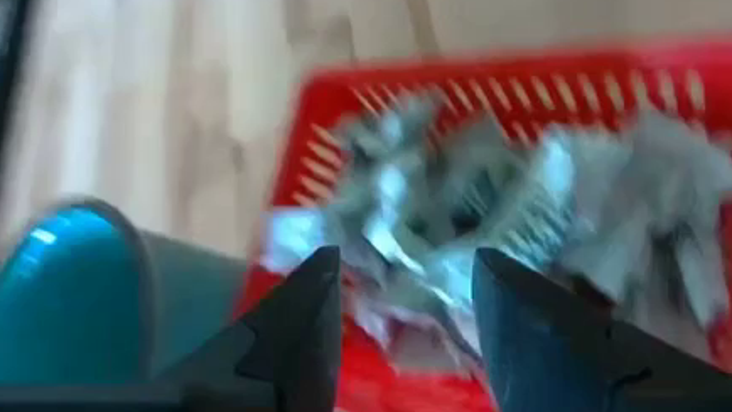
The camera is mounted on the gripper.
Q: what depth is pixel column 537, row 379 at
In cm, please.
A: 7.8
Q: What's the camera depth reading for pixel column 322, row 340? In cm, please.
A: 7.9
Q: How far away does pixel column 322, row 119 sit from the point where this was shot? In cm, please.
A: 21.5
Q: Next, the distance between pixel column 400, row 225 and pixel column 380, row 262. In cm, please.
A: 2.3
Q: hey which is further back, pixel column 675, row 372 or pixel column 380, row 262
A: pixel column 380, row 262
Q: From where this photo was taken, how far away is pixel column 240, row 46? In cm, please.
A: 33.7
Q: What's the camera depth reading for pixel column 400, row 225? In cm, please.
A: 16.8
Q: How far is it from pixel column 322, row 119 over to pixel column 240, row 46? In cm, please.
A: 15.2
